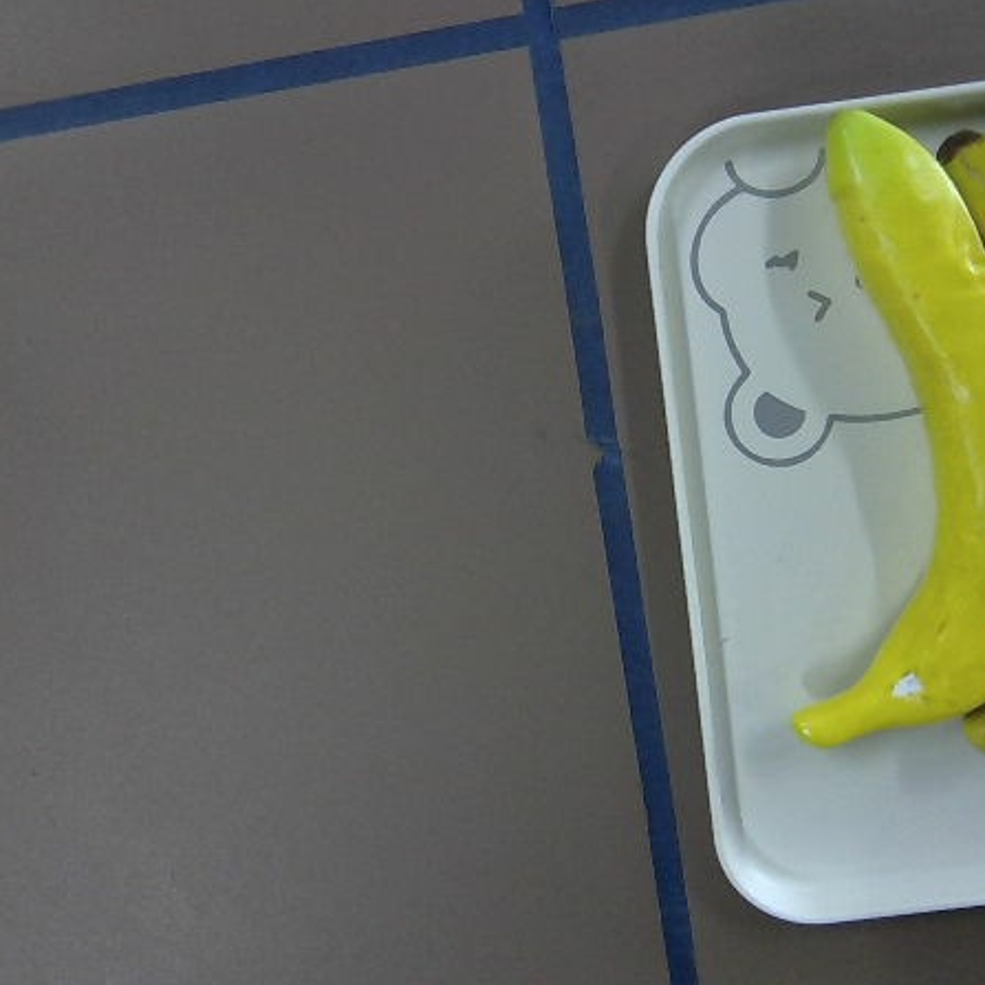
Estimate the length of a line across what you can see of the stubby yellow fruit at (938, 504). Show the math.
Actual size ≈ 16.2 cm
Opposite edges: (926, 721), (956, 193)
Size in the image = √((956 - 926)² + (721 - 193)²) = 529 px
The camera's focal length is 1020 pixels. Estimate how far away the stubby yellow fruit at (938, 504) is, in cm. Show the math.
Depth = focal length · actual size / size in the image = 1020 · 16.2 / 529 = 31.2 cm
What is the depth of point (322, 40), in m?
0.326
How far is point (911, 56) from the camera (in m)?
0.321
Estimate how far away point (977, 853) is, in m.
0.352
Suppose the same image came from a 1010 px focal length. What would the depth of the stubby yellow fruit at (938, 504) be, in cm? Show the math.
Depth = focal length · actual size / size in the image = 1010 · 16.2 / 529 = 30.9 cm
